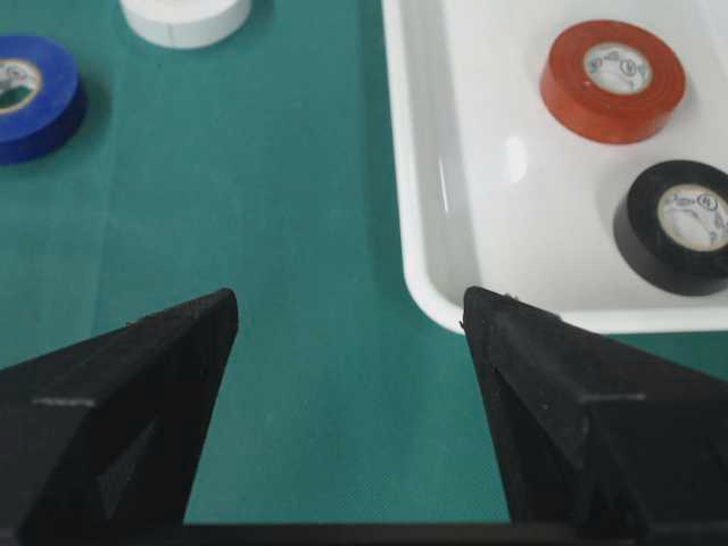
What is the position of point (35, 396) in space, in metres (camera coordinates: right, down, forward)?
(-0.040, 0.014, 0.092)

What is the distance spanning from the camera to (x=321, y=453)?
12.13 inches

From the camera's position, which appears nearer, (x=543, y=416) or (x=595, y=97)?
(x=543, y=416)

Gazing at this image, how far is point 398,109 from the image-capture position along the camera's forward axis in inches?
13.51

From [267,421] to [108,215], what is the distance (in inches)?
5.22

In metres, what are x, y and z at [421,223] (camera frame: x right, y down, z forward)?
(0.026, -0.026, 0.313)

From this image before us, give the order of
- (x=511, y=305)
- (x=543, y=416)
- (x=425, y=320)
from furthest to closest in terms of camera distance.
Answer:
(x=425, y=320), (x=511, y=305), (x=543, y=416)

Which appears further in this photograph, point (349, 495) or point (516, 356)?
point (349, 495)

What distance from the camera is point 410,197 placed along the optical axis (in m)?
0.319

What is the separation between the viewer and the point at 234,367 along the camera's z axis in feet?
1.066

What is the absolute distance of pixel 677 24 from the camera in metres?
0.435

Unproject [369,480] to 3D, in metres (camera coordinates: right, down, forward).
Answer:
(0.003, 0.080, 0.303)

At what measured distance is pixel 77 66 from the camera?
0.405 m

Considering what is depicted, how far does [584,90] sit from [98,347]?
33.2 centimetres

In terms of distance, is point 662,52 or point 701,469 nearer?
point 701,469

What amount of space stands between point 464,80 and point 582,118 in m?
0.069

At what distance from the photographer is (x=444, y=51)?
41.8cm

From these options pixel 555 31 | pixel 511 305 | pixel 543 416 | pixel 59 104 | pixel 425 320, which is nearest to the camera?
pixel 543 416

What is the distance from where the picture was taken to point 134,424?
0.105 m

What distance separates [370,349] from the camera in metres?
0.331

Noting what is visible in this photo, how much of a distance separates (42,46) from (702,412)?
0.395 meters

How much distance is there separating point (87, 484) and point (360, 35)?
370 mm

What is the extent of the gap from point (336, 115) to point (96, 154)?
12.5 centimetres
